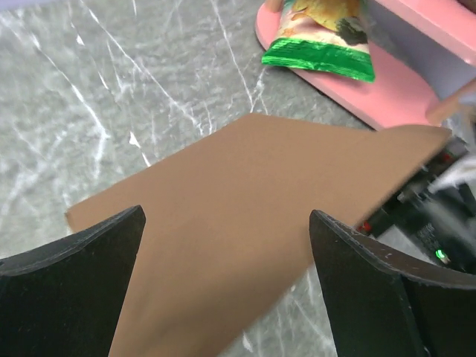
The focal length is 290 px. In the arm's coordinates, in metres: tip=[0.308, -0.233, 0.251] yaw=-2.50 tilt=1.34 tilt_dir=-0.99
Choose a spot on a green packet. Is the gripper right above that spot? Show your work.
Green packet: at (321, 36)
Going straight down, the gripper lands at: (186, 275)
Gap right in the picture: about 0.167 m
Gap up in the picture: about 0.346 m
Picture right, in the arm's axes = (cos(yaw), sin(yaw)) = (cos(-2.50), sin(-2.50)) = (-0.801, -0.598)
Picture up, in the arm's axes = (-sin(yaw), cos(yaw)) = (0.598, -0.801)
Move = gap right * picture right + gap up * picture up = 0.167 * (-0.801, -0.598) + 0.346 * (0.598, -0.801) = (0.073, -0.377) m
Goal = tip + move = (0.308, -0.233) + (0.073, -0.377) = (0.381, -0.610) m
Length of the move = sqrt(0.073^2 + (-0.377)^2) = 0.384 m
Lined up (within 0.02 m)? 0.384 >= 0.02, so no
